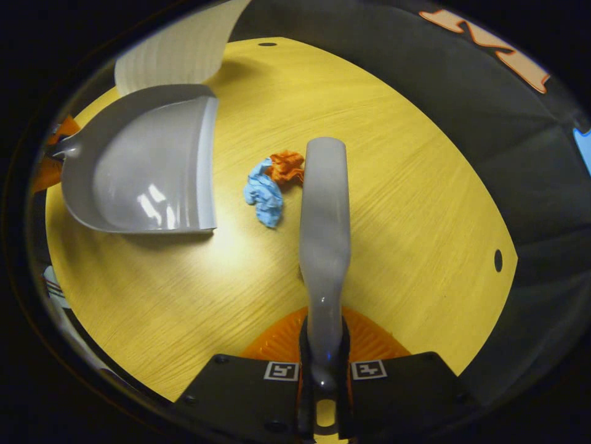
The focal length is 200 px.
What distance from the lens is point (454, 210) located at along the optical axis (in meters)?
0.203

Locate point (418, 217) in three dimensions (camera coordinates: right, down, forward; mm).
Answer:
(127, -8, 183)

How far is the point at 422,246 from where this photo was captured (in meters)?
0.172

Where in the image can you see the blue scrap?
[264,192]

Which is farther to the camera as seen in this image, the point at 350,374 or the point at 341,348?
the point at 341,348

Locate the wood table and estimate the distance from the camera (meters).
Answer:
[422,203], 0.191 meters

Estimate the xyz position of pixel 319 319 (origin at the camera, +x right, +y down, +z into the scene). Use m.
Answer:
(0.011, 0.055, 0.090)

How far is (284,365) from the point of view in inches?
2.48

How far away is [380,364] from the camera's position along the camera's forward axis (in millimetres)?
57

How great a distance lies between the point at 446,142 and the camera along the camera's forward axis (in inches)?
9.99

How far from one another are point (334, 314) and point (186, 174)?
0.161 m

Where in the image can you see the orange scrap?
[287, 167]

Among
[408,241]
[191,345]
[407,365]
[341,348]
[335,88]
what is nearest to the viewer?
[407,365]

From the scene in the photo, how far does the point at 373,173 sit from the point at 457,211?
0.139 metres

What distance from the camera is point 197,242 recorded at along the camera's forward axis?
140 mm

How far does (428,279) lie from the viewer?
162 mm

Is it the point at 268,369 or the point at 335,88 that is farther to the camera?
the point at 335,88

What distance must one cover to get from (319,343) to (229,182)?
0.144 meters

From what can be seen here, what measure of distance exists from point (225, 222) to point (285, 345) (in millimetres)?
104

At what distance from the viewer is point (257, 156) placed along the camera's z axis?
16.9cm
